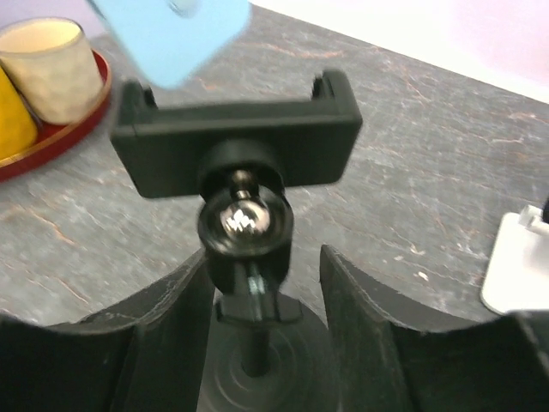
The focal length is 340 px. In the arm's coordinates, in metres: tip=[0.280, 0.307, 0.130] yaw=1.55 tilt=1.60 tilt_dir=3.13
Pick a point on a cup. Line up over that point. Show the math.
Cup: pixel (46, 56)
Spot straight below the gripper: (268, 253)
Gap right in the image ≈ -0.220 m
Gap up in the image ≈ 0.246 m
Image right, in the arm's axes = (cos(yaw), sin(yaw)) = (cos(1.55), sin(1.55)) = (0.021, 1.000)
Image up, in the arm's axes = (-sin(yaw), cos(yaw)) = (-1.000, 0.021)
Move = gap right * image right + gap up * image up = -0.220 * (0.021, 1.000) + 0.246 * (-1.000, 0.021) = (-0.251, -0.215) m
Target = tip + move = (0.280, 0.307) + (-0.251, -0.215) = (0.029, 0.092) m
Length of the move = sqrt((-0.251)^2 + (-0.215)^2) = 0.330 m
Lined up to begin with (within 0.02 m)? 0.330 >= 0.02, so no
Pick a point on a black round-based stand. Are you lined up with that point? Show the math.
Black round-based stand: pixel (298, 382)
Spot straight below the gripper: (268, 253)
Gap right in the image ≈ 0.020 m
Gap up in the image ≈ -0.026 m
Image right, in the arm's axes = (cos(yaw), sin(yaw)) = (cos(1.55), sin(1.55)) = (0.021, 1.000)
Image up, in the arm's axes = (-sin(yaw), cos(yaw)) = (-1.000, 0.021)
Move = gap right * image right + gap up * image up = 0.020 * (0.021, 1.000) + (-0.026) * (-1.000, 0.021) = (0.026, 0.019) m
Target = tip + move = (0.280, 0.307) + (0.026, 0.019) = (0.306, 0.326) m
Length of the move = sqrt(0.026^2 + 0.019^2) = 0.032 m
Lined up (within 0.02 m)? 0.032 >= 0.02, so no
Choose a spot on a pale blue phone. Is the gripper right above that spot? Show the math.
Pale blue phone: pixel (168, 38)
Spot straight below the gripper: (268, 253)
Gap right in the image ≈ -0.050 m
Gap up in the image ≈ 0.088 m
Image right, in the arm's axes = (cos(yaw), sin(yaw)) = (cos(1.55), sin(1.55)) = (0.021, 1.000)
Image up, in the arm's axes = (-sin(yaw), cos(yaw)) = (-1.000, 0.021)
Move = gap right * image right + gap up * image up = -0.050 * (0.021, 1.000) + 0.088 * (-1.000, 0.021) = (-0.089, -0.048) m
Target = tip + move = (0.280, 0.307) + (-0.089, -0.048) = (0.191, 0.259) m
Length of the move = sqrt((-0.089)^2 + (-0.048)^2) = 0.101 m
Lined up (within 0.02 m)? 0.101 >= 0.02, so no
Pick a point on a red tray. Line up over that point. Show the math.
Red tray: pixel (56, 139)
Spot straight below the gripper: (268, 253)
Gap right in the image ≈ -0.218 m
Gap up in the image ≈ 0.197 m
Image right, in the arm's axes = (cos(yaw), sin(yaw)) = (cos(1.55), sin(1.55)) = (0.021, 1.000)
Image up, in the arm's axes = (-sin(yaw), cos(yaw)) = (-1.000, 0.021)
Move = gap right * image right + gap up * image up = -0.218 * (0.021, 1.000) + 0.197 * (-1.000, 0.021) = (-0.202, -0.214) m
Target = tip + move = (0.280, 0.307) + (-0.202, -0.214) = (0.078, 0.093) m
Length of the move = sqrt((-0.202)^2 + (-0.214)^2) = 0.294 m
Lined up to begin with (within 0.02 m)? 0.294 >= 0.02, so no
